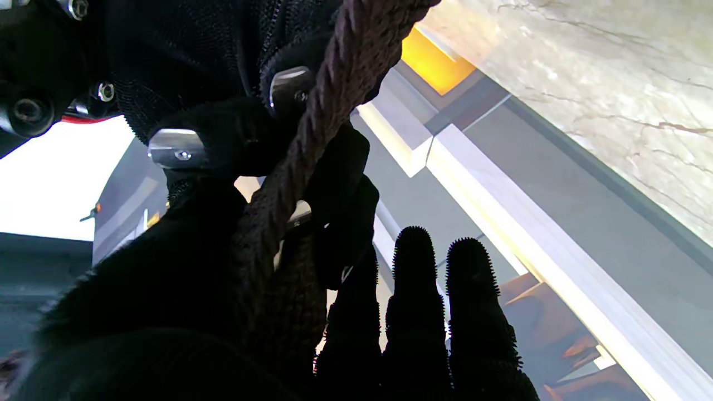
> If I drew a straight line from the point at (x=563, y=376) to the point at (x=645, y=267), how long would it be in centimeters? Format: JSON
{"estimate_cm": 14.1}
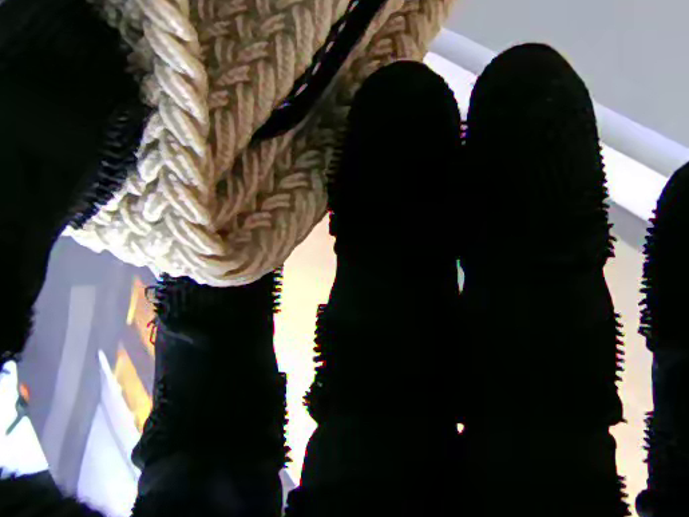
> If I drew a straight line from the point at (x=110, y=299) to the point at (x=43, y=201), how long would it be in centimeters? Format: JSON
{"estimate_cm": 94.3}
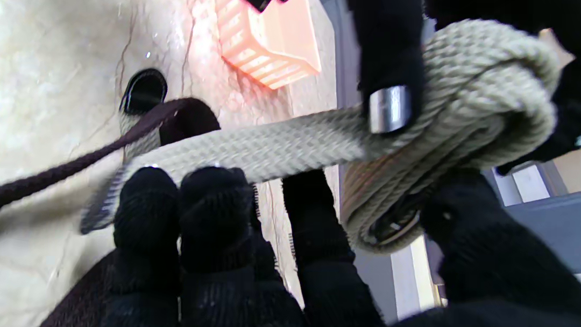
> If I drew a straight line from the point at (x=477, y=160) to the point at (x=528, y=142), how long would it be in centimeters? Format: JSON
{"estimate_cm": 1.6}
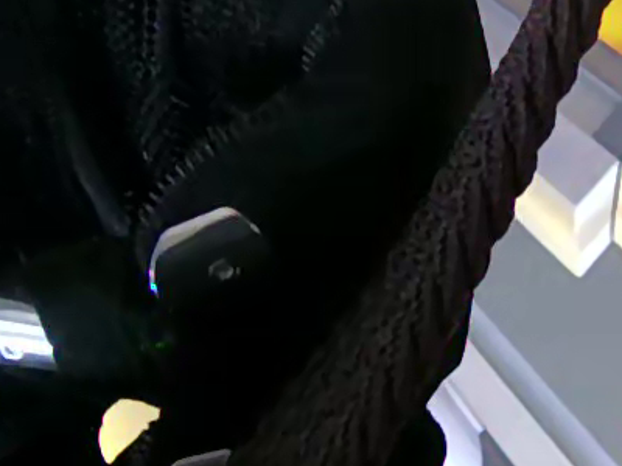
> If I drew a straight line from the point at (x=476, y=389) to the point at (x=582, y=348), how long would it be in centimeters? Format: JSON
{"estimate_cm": 7.3}
